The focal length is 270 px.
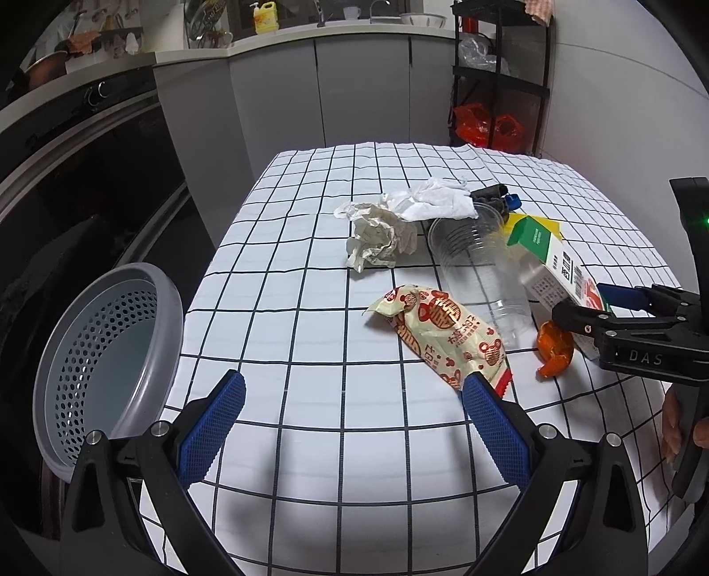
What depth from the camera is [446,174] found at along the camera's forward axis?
370mm

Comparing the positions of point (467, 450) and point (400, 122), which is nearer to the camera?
point (467, 450)

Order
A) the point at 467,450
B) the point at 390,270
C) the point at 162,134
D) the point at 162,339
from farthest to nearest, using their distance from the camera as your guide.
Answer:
the point at 162,134 → the point at 390,270 → the point at 162,339 → the point at 467,450

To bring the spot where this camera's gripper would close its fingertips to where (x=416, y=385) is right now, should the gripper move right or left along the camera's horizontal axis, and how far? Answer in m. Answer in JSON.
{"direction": "right", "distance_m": 0.040}

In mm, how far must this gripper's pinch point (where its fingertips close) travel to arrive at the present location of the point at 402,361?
60

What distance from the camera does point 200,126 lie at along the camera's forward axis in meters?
0.625

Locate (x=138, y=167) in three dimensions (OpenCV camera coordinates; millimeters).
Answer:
(-479, -283, 403)

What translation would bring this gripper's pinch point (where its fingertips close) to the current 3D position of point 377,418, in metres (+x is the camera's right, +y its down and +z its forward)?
(0.013, 0.040, 0.024)

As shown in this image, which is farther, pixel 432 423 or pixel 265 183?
pixel 265 183

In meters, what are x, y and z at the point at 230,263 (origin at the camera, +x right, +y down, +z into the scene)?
(-0.129, -0.034, 0.258)

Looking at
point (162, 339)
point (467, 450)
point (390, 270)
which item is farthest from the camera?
point (390, 270)

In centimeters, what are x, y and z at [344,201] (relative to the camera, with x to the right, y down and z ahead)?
(-1.4, -11.9, 32.6)

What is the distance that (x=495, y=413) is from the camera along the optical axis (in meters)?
0.080

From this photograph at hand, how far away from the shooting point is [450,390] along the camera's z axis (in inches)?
6.40

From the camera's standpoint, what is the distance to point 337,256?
0.837ft

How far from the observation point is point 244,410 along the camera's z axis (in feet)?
0.524

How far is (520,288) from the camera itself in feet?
0.522

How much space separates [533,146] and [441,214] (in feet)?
2.698

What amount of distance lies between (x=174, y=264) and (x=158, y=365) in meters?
0.543

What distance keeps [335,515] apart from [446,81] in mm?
1225

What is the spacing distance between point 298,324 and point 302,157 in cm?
36.9

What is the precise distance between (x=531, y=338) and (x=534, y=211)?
224 millimetres

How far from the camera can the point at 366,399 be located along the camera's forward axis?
164 mm

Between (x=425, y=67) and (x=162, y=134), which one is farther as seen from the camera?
(x=425, y=67)

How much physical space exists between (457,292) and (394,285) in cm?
5.4

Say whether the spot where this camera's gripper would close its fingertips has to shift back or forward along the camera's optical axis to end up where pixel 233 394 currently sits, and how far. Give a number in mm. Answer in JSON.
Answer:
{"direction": "back", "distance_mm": 36}

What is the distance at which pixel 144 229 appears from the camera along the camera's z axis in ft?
1.493
